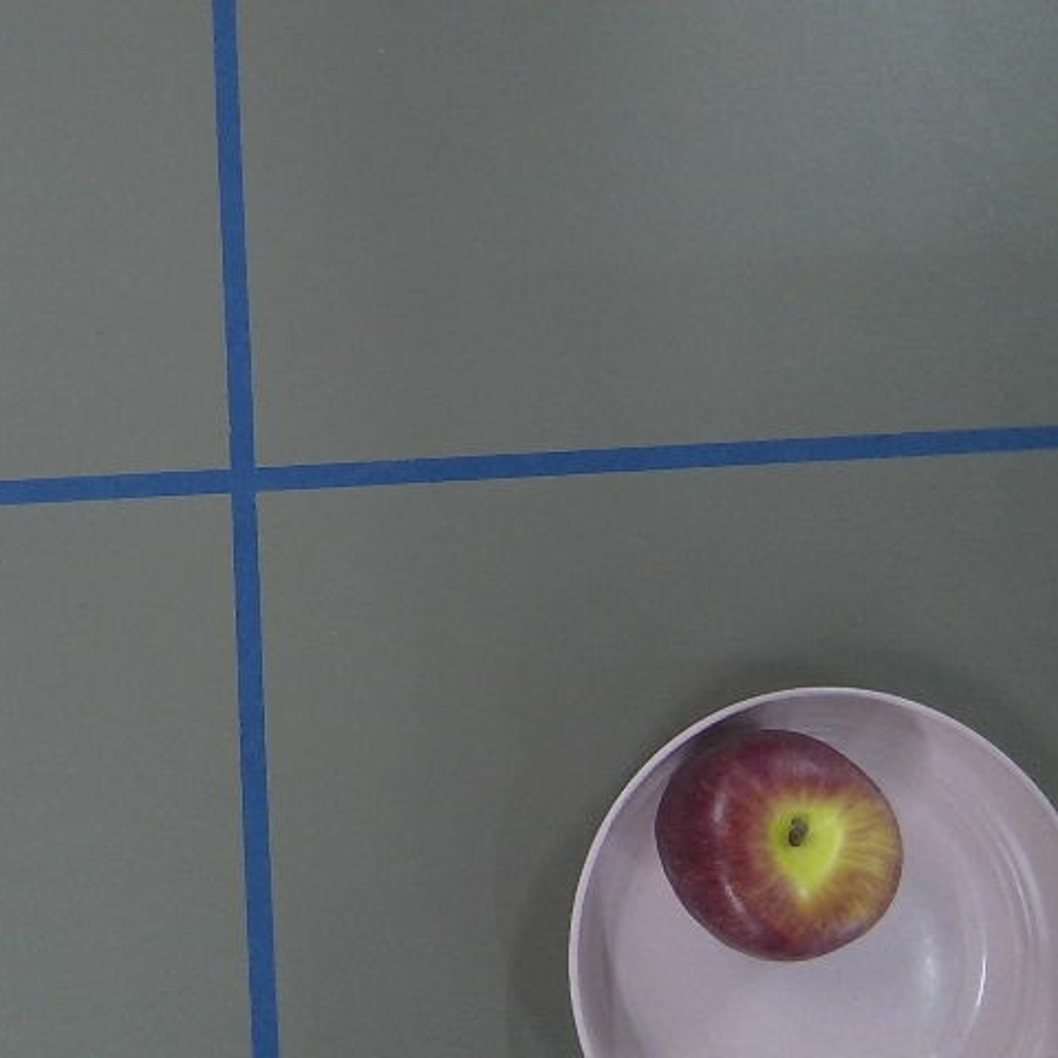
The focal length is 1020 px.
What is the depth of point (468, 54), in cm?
45.1
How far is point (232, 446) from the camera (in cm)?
42.7
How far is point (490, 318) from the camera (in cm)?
43.5
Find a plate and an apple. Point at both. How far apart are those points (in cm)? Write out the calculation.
Plate: pixel (975, 968), depth ≈ 39.8 cm
Apple: pixel (774, 832), depth ≈ 34.0 cm
Gap across the image ≈ 12.4 cm
Depth gap = 39.8 − 34.0 = 5.8 cm
Straight-line distance = √(gap across the image² + depth gap²) = √(12.4² + 5.8²) = 13.7 cm
